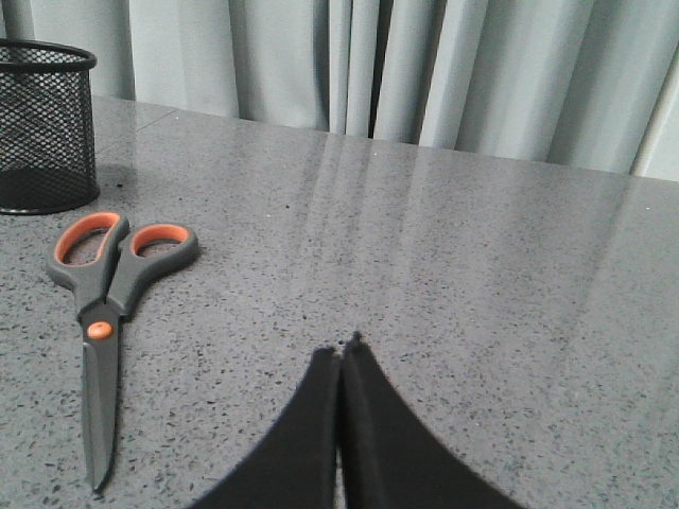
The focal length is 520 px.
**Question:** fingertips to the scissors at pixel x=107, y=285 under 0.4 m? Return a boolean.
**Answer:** True

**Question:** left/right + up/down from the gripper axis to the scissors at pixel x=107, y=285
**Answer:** Left 0.119 m, down 0.043 m

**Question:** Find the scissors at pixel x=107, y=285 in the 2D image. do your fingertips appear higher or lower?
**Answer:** Lower

